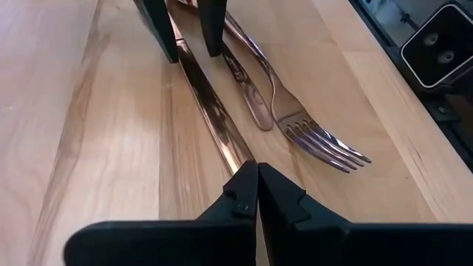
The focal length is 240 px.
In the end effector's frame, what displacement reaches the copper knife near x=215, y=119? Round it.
left 2cm; up 2cm; forward 3cm
